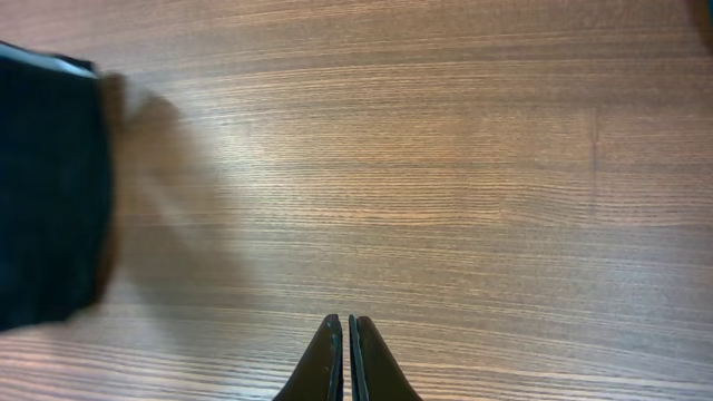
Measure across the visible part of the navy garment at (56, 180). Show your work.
Real size ≈ 27.2 cm
Edges: (56, 56), (56, 320)
Size in the image = 320 − 56 = 264 px
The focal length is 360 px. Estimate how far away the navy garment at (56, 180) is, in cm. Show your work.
Depth = focal length × real size ÷ size in the image = 360 × 27.2 ÷ 264 = 37.1 cm
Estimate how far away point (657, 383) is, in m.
0.278
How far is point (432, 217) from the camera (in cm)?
32.0
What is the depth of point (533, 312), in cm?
29.7
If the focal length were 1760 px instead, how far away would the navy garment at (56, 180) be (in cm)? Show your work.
Depth = focal length × real size ÷ size in the image = 1760 × 27.2 ÷ 264 = 181.3 cm
